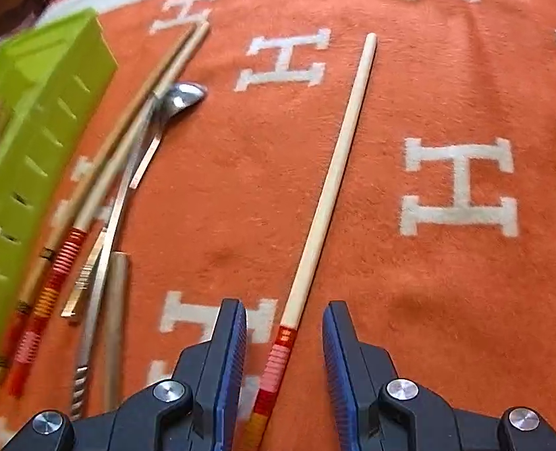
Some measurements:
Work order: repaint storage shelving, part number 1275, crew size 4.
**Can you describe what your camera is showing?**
My gripper's two dark fingers are over an orange cloth with white H-shaped marks, where a pale stick with a colourfully banded end lies near a spoon, other sticks and part of a lime green container.

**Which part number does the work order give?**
The work order gives part number 1275.

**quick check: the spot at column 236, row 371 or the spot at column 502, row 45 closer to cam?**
The spot at column 236, row 371

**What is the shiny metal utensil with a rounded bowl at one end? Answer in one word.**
Spoon

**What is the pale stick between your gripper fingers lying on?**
It is lying on the orange cloth with white marks.

